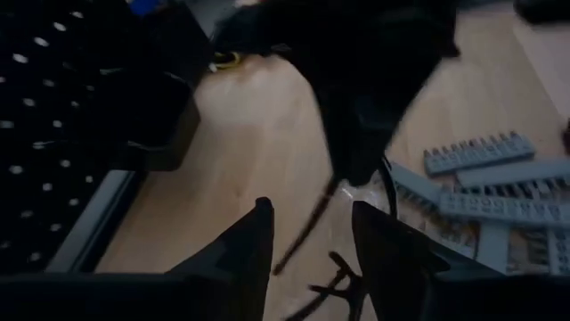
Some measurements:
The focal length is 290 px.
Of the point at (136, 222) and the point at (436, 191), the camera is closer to the point at (436, 191).
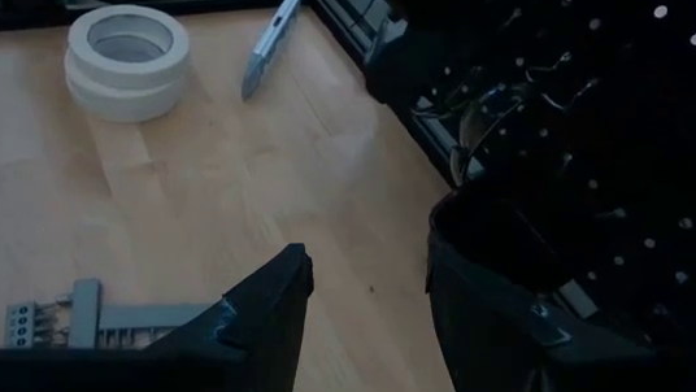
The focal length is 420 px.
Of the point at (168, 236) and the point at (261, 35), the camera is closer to the point at (168, 236).
